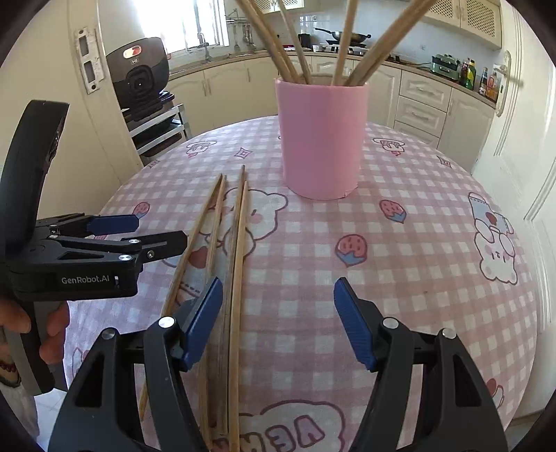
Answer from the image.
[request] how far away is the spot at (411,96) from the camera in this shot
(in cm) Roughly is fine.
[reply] 114 cm
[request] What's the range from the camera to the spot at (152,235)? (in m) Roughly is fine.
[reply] 0.12 m
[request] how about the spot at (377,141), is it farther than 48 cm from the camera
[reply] Nope
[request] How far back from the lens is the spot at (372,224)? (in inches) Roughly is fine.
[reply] 7 in
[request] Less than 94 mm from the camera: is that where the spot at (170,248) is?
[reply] Nope
